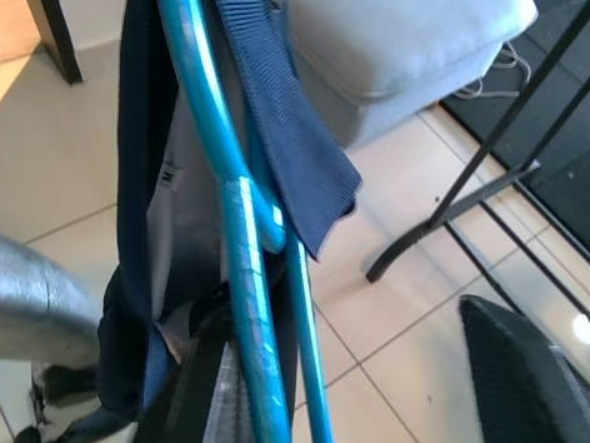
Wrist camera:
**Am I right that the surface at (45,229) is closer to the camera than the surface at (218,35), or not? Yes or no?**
no

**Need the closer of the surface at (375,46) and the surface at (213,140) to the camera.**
Pretty sure it's the surface at (213,140).

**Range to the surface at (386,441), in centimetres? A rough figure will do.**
The surface at (386,441) sits about 84 cm away.

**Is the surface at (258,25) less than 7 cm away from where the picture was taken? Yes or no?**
no

